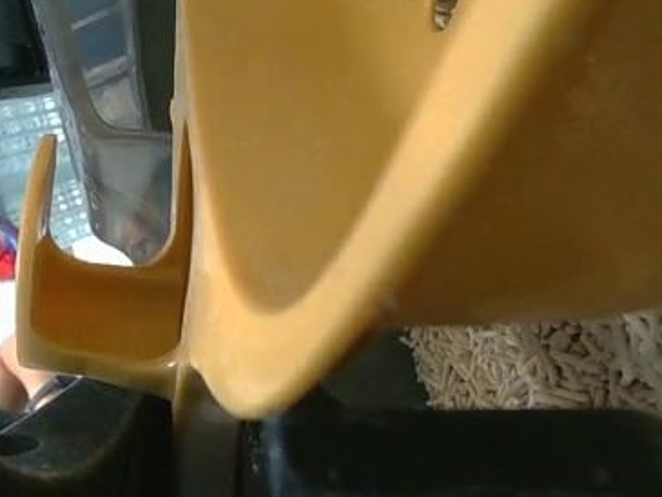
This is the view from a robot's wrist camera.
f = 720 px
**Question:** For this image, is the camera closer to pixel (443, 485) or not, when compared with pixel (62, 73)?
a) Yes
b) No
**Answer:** a

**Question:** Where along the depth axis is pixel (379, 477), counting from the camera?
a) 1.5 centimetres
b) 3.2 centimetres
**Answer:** b

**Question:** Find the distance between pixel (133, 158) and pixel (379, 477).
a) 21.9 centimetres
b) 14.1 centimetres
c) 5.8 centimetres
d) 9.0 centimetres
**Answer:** b

